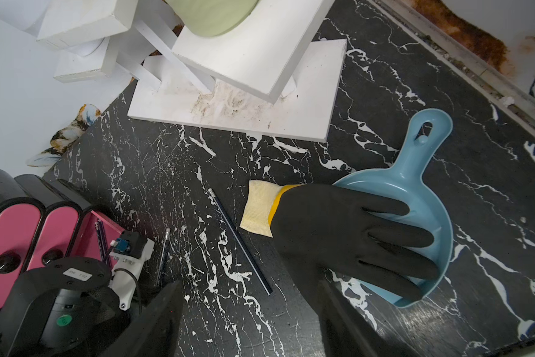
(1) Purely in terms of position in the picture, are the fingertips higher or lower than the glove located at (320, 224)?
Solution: lower
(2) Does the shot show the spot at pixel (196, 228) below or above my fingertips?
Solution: above
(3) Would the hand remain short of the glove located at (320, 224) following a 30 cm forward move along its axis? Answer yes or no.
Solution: no
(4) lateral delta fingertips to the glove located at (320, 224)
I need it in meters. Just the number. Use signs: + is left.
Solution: -0.089
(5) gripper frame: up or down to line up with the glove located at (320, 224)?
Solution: down
